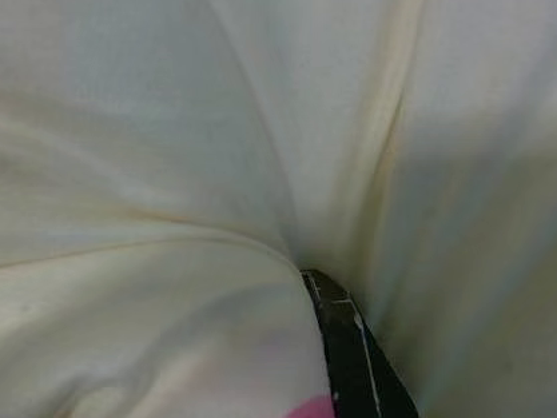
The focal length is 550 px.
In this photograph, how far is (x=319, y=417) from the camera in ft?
0.207

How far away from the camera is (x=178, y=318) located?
0.230 feet

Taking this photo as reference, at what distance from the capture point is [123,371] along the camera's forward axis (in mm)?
65

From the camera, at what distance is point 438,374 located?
9.4 centimetres

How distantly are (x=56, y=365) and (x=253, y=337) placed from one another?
0.026 meters

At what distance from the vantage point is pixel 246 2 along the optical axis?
0.085m

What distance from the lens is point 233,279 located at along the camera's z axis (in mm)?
78

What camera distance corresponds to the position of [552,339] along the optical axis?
91mm

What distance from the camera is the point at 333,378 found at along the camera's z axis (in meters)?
0.068

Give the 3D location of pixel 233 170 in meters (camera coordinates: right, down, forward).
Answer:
(-0.008, -0.006, 0.090)

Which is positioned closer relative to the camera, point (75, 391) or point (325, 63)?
point (75, 391)

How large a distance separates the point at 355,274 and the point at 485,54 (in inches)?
1.62

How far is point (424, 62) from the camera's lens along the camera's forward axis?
0.088 m

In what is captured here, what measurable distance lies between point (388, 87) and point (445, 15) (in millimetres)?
13

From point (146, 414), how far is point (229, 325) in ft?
0.049

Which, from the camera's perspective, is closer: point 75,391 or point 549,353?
point 75,391

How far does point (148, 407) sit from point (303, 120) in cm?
5.2

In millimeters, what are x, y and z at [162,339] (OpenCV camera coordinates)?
(-15, 17, 67)

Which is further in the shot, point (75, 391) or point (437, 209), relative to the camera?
point (437, 209)

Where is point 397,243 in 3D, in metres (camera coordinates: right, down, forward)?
(0.020, 0.006, 0.095)

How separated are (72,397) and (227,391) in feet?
0.067
